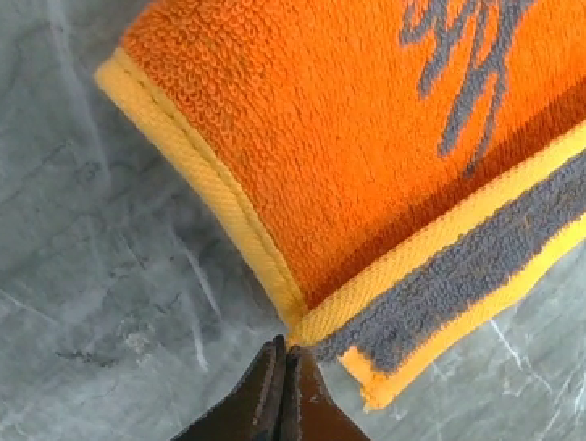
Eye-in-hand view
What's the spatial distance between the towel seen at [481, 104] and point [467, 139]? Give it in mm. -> 9 mm.
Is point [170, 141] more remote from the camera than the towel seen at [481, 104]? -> No.
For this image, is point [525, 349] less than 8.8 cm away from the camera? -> No.
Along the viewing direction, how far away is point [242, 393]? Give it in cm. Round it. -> 11 cm.
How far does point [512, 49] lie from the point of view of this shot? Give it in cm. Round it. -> 15 cm.
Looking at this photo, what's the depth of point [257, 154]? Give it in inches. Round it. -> 5 in.
